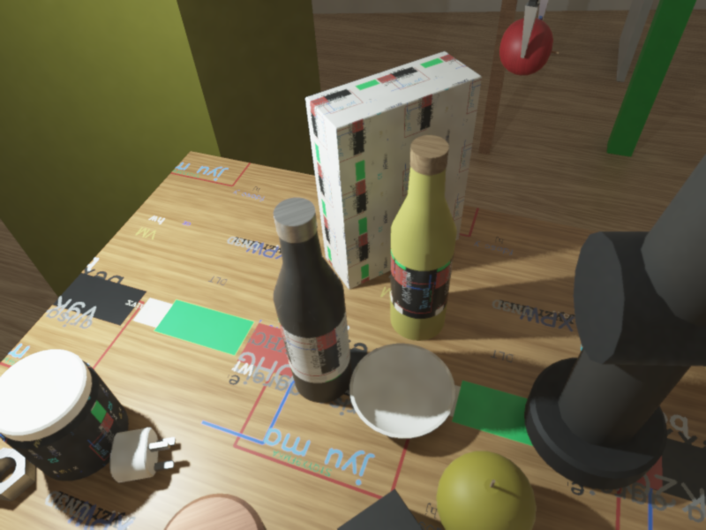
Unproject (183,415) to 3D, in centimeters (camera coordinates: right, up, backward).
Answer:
(-16.9, -14.9, -53.3)

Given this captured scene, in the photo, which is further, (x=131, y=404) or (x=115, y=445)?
(x=131, y=404)

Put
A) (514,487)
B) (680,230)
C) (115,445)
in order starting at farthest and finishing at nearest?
1. (115,445)
2. (514,487)
3. (680,230)

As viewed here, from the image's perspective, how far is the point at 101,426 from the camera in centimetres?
47.2

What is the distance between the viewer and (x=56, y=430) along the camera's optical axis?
17.16 inches

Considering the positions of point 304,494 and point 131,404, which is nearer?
point 304,494

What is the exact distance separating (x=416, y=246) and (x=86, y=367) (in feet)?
1.005

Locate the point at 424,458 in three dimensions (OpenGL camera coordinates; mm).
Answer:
(66, -178, -493)

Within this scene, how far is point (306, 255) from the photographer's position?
0.397 metres

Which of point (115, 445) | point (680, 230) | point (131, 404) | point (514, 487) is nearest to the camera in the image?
point (680, 230)

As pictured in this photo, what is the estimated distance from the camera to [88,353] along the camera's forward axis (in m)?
0.587

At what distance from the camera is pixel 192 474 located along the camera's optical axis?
0.493 m

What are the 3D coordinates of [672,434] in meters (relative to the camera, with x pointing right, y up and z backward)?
(0.296, -0.157, -0.497)

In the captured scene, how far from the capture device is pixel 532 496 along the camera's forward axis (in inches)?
16.32

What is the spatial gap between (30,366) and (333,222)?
0.312 m

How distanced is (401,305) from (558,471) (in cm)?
20.6

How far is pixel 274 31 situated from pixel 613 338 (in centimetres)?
97.3

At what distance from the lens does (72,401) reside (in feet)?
1.441

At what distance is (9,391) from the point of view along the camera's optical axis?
0.448 meters

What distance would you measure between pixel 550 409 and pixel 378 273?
0.803ft

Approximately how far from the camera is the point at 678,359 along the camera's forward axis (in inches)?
13.17

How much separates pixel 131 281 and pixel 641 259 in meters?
0.554

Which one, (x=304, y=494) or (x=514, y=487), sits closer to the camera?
(x=514, y=487)
